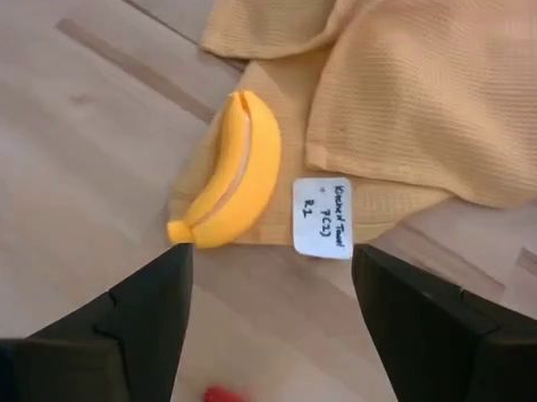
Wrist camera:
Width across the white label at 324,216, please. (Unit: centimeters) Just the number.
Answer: 3.5
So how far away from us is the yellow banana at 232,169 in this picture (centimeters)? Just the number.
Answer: 20.0
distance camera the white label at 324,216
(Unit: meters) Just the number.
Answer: 0.221
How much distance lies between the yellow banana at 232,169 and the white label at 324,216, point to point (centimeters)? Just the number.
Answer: 6.4
